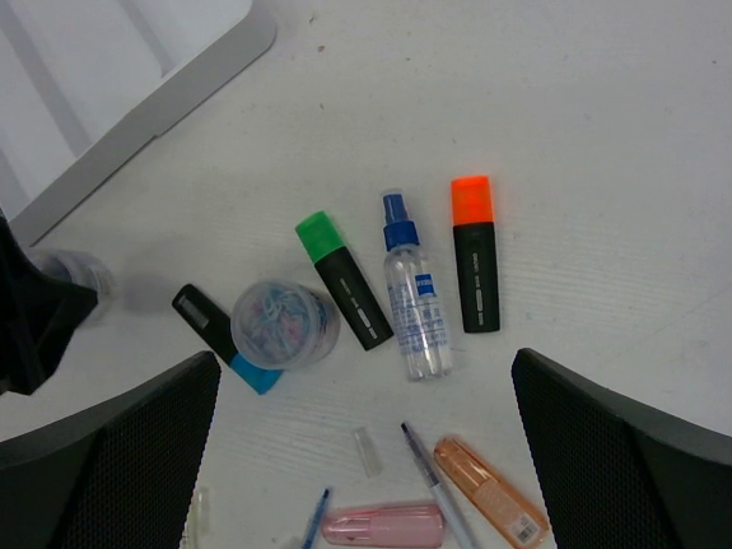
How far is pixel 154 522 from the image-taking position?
4.07 inches

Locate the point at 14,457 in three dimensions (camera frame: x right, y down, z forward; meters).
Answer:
(-0.052, 0.027, 0.073)

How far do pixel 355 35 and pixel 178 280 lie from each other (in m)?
0.238

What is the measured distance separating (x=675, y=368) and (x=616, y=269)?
0.071 meters

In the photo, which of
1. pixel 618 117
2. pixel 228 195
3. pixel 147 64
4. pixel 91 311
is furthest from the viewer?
pixel 147 64

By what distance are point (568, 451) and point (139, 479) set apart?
0.089 m

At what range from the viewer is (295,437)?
1.195 ft

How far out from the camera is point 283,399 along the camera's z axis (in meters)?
0.370

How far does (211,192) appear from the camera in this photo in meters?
0.406

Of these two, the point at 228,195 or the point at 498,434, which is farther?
the point at 228,195

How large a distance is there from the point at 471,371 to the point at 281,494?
0.545ft

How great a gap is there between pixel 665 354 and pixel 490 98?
0.678 ft

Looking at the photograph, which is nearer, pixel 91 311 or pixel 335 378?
pixel 91 311

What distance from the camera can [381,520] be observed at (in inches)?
13.05

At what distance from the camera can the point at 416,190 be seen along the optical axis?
363 mm

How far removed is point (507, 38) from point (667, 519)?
35.6cm

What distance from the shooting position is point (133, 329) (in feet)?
1.346

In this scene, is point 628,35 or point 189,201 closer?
point 628,35

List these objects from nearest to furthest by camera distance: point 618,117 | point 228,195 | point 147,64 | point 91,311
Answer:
point 91,311
point 618,117
point 228,195
point 147,64

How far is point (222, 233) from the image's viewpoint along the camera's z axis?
0.399 m

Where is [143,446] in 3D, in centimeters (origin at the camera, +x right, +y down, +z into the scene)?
(-4.5, 3.5, 9.9)

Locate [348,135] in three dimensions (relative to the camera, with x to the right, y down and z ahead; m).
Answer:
(-0.013, -0.104, 0.381)

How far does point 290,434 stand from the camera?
36.6 centimetres
